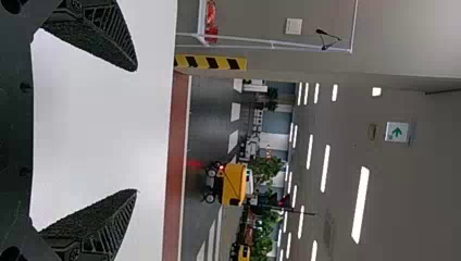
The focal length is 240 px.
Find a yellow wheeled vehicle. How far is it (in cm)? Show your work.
Location: (227, 175)
Opposite edges: (225, 205), (226, 164)
Apparent size = sqrt((226 - 225)**2 + (205 - 164)**2) = 41 px
Real size ~ 74.0 cm
Distance from the camera = focal length * real size / apparent size = 240 * 74.0 / 41 = 433.2 cm
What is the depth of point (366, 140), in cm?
389.4
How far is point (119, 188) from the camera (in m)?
0.366
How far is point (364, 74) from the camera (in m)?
1.930
